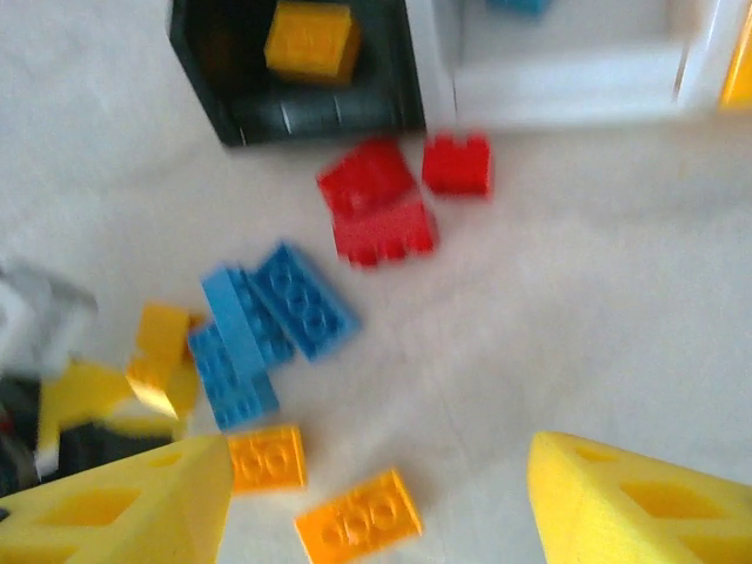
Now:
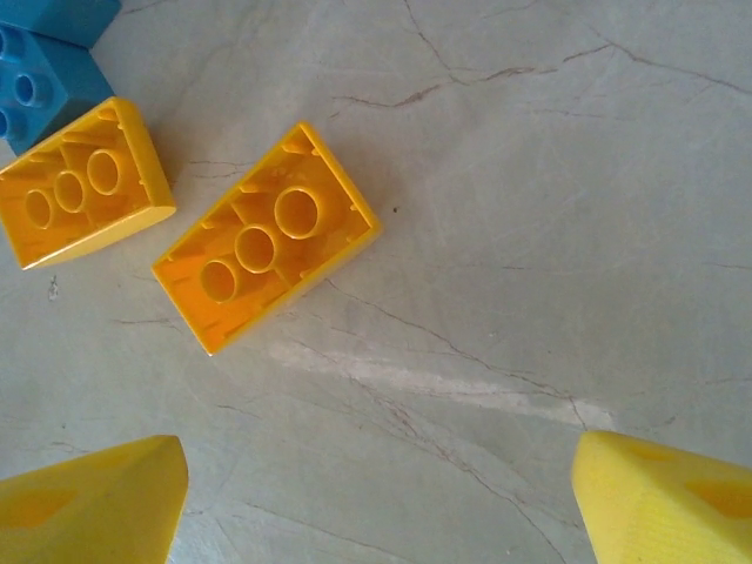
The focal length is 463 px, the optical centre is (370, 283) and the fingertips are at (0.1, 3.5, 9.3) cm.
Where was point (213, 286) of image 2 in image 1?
[328, 541]
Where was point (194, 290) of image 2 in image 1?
[316, 539]
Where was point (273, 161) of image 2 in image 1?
[374, 486]
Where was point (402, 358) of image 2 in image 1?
out of view
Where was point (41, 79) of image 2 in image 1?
[250, 399]
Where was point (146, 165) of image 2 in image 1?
[302, 464]
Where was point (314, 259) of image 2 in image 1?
[388, 537]
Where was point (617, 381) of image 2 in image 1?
out of view
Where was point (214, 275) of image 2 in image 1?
[330, 535]
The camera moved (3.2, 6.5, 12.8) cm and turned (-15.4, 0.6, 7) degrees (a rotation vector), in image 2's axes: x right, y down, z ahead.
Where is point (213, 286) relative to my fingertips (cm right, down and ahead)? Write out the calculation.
Match in image 1: (328, 541)
Lens distortion: small
With the camera's turn undone = (328, 541) rotated by (15.4, -0.6, -7) degrees = (349, 399)
Disparity in x = 349 − 213 = 136 px
Pixels from centre = 349 − 370 = -21 px
Depth = (focal length × move right − pixels from centre × move ahead) ÷ disparity = (463 × 3.2 − (-21) × 12.8) ÷ 136 = (1481.6 − (-268.8)) ÷ 136 = 1750.4 ÷ 136 = 12.9 cm
Right of the camera = (x − centre x) × depth ÷ focal length = (213 − 370) × 12.9 ÷ 463 = -4.4 cm
Down from the camera = (y − centre y) × depth ÷ focal length = (286 − 283) × 12.9 ÷ 463 = 0.1 cm
Offset = (right, down, depth) − fingertips = (-4.4, 0.1, 12.9) − (0.1, 3.5, 9.3) = (-4.5, -3.4, 3.6) cm
Between the fingers? no
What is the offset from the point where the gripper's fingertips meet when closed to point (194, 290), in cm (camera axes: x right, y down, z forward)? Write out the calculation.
Match in image 1: (316, 539)
Lens distortion: small
With the camera's turn undone = (316, 539) rotated by (15.4, -0.6, -7) degrees = (338, 399)
Disparity in x = 338 − 194 = 144 px
Pixels from centre = 338 − 370 = -32 px
Depth = (focal length × move right − pixels from centre × move ahead) ÷ disparity = (463 × 3.2 − (-32) × 12.8) ÷ 144 = (1481.6 − (-409.6)) ÷ 144 = 1891.2 ÷ 144 = 13.1 cm
Right of the camera = (x − centre x) × depth ÷ focal length = (194 − 370) × 13.1 ÷ 463 = -5.0 cm
Down from the camera = (y − centre y) × depth ÷ focal length = (290 − 283) × 13.1 ÷ 463 = 0.2 cm
Offset = (right, down, depth) − fingertips = (-5.0, 0.2, 13.1) − (0.1, 3.5, 9.3) = (-5.1, -3.3, 3.8) cm
Between the fingers? no
